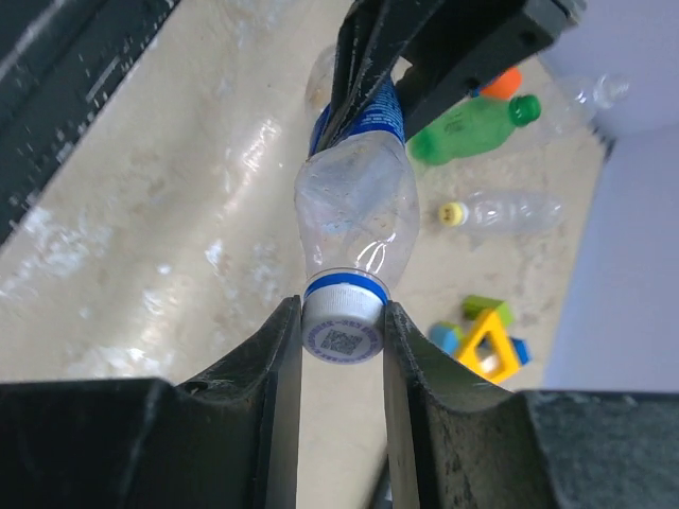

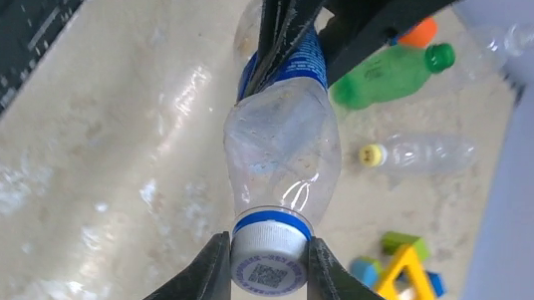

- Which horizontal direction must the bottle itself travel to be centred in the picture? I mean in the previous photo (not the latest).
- left
